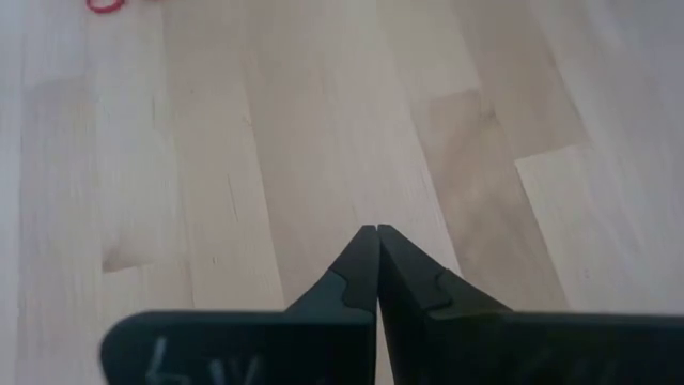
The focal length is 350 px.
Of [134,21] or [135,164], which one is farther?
[134,21]

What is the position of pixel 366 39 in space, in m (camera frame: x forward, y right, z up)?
(0.219, 0.016, 0.096)

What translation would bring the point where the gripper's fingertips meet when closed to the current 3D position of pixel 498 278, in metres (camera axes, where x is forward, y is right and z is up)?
(0.068, 0.071, -0.026)

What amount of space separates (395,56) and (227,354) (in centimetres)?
21.1

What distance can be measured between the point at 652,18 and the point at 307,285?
0.866 feet

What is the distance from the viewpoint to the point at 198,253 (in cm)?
18.7

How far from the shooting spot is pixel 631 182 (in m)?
0.187

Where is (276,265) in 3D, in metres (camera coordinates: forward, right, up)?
(0.184, -0.034, -0.039)

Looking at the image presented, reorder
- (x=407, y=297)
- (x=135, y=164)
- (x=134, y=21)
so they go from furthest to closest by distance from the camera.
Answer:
(x=134, y=21) → (x=135, y=164) → (x=407, y=297)

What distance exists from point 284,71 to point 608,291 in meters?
0.215

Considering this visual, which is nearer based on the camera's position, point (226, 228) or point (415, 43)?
point (226, 228)

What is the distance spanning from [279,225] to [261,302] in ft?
0.134

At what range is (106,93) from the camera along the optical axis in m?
0.217

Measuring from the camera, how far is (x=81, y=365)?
0.573 ft

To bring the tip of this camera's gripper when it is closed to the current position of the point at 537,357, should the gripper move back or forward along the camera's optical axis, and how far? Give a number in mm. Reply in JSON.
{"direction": "back", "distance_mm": 74}

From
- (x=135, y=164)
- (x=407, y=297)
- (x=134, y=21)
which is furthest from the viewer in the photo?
(x=134, y=21)

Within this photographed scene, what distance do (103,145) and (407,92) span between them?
7.31 inches

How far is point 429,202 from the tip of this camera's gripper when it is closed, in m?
0.090

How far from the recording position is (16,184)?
0.666 feet

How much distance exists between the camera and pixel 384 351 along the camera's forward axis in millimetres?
170

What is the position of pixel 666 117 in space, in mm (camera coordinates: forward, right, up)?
(196, 186, 42)

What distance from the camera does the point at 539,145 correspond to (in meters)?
0.195

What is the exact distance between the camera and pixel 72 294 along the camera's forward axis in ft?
0.605

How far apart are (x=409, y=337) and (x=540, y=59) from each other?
0.679ft

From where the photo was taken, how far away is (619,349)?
3.5 cm

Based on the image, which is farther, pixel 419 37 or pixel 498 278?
pixel 419 37

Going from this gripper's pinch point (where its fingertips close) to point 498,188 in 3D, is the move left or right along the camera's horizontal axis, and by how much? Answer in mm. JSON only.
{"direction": "right", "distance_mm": 76}
